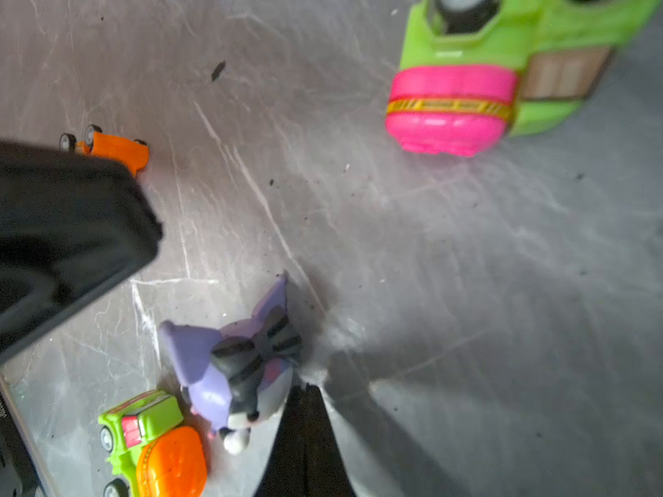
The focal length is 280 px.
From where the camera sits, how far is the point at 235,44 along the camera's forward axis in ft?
0.422

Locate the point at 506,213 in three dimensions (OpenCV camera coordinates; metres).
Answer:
(0.050, -0.010, 0.086)

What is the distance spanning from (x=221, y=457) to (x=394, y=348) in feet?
0.323

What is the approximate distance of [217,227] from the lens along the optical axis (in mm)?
131

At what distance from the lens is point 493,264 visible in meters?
0.087

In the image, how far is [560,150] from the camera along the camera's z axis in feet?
0.266

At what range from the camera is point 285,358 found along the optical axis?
102 millimetres

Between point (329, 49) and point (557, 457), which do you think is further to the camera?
point (329, 49)

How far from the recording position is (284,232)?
0.380 ft

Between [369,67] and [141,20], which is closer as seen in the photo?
[369,67]

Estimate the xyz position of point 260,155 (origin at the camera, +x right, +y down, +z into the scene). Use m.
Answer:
(-0.032, -0.039, 0.122)

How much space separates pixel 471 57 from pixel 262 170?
84 mm

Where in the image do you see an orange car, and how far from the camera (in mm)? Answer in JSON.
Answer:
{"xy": [113, 148], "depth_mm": 137}

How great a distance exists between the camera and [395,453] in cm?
9.7

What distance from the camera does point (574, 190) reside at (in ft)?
0.262

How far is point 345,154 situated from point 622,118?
0.240ft

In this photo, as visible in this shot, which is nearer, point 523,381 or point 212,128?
point 523,381

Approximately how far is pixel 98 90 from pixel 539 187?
26.0 cm
